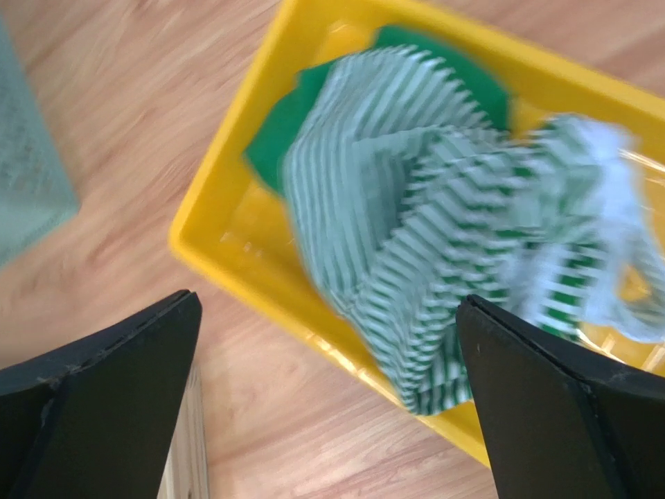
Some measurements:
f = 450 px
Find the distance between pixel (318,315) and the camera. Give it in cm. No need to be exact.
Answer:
Its depth is about 35 centimetres.
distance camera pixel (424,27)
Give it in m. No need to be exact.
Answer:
Somewhere near 0.31 metres.
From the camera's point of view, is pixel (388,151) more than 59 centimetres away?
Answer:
no
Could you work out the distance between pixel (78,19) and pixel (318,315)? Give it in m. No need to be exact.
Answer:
Looks like 0.41 metres.
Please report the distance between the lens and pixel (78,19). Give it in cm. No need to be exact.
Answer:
Maybe 46 centimetres.
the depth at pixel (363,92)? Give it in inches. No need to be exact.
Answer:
11 inches.
